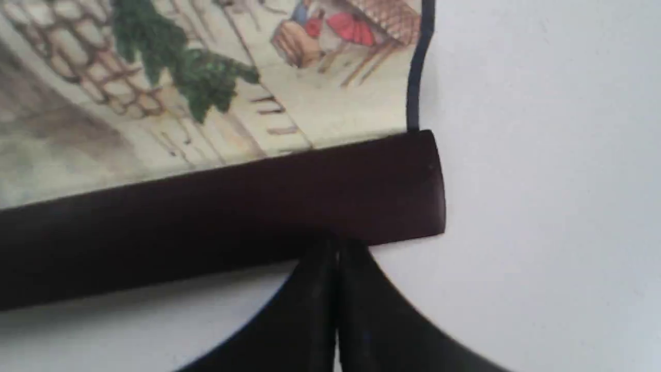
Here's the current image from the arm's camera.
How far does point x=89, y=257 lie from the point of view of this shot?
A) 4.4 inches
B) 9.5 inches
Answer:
A
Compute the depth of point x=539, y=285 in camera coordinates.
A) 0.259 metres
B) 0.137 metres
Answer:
B
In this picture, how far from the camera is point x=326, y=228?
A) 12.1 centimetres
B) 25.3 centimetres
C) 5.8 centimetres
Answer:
A
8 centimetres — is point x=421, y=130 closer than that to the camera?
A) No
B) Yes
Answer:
A
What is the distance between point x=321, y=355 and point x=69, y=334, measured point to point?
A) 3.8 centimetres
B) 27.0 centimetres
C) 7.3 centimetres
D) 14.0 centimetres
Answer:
C
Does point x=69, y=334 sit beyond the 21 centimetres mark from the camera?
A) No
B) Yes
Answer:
A
